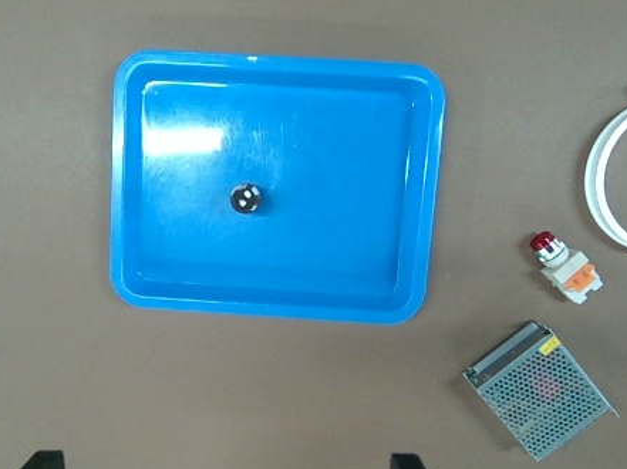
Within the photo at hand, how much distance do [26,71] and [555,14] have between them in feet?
1.815

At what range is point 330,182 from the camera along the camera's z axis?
0.602m

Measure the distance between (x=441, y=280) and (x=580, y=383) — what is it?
0.179m

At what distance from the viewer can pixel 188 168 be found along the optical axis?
0.590 m

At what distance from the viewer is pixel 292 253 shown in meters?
0.606

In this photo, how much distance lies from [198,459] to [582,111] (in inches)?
22.47

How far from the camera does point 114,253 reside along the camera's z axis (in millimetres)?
568

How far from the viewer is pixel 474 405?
2.082 ft

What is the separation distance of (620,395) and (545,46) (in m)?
0.395

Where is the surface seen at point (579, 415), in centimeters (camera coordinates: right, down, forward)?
(28.5, 19.6, 60.4)

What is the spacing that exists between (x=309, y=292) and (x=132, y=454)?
284 millimetres

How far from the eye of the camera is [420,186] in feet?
1.926

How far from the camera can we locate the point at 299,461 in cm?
62.8

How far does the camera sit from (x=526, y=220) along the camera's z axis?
2.033 ft

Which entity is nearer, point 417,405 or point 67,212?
point 67,212

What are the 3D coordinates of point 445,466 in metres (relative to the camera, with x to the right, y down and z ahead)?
(0.154, 0.272, 0.639)

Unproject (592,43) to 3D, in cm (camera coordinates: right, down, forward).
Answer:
(28.4, -19.5, 60.7)

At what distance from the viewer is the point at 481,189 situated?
24.16 inches
